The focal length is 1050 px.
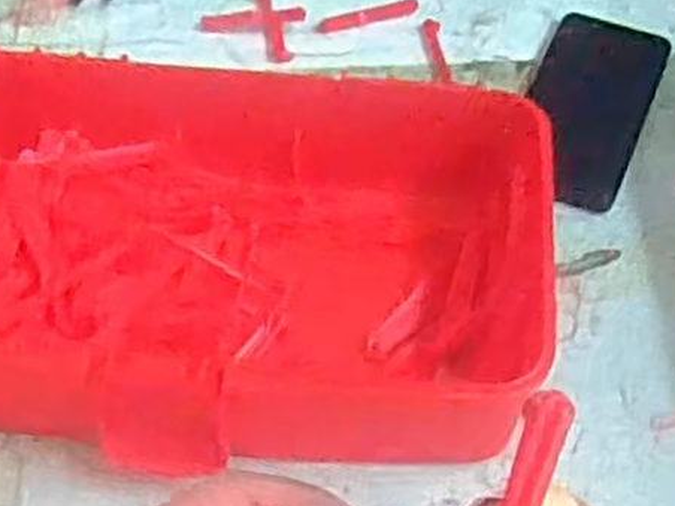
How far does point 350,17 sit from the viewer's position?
73.7cm

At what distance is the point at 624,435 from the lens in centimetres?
53.7

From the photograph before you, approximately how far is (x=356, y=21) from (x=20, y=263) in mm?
299

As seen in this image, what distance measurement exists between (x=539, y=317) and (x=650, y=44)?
31.0cm

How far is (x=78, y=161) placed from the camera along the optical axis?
604 mm

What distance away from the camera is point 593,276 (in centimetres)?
60.0

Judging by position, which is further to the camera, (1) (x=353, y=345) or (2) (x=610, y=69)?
(2) (x=610, y=69)

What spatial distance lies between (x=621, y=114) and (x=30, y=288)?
38.2 centimetres

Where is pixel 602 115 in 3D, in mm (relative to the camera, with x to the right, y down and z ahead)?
(172, -89, 676)

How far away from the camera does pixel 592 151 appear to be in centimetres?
65.7

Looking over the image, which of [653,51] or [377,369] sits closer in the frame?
[377,369]

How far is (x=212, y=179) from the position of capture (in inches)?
24.23

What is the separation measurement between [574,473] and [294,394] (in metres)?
0.15

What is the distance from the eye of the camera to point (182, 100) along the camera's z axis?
24.24 inches

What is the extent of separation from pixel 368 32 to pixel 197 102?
0.547 feet

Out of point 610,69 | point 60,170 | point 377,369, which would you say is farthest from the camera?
point 610,69

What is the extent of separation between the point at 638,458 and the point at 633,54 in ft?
1.00

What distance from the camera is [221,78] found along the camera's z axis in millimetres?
618

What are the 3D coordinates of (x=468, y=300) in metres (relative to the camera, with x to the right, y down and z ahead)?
(0.070, 0.025, 0.553)

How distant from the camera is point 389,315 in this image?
0.56 m

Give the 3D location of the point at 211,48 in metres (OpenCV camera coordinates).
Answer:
(-0.085, -0.139, 0.720)

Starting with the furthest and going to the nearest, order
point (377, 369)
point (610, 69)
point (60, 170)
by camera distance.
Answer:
point (610, 69) > point (60, 170) > point (377, 369)
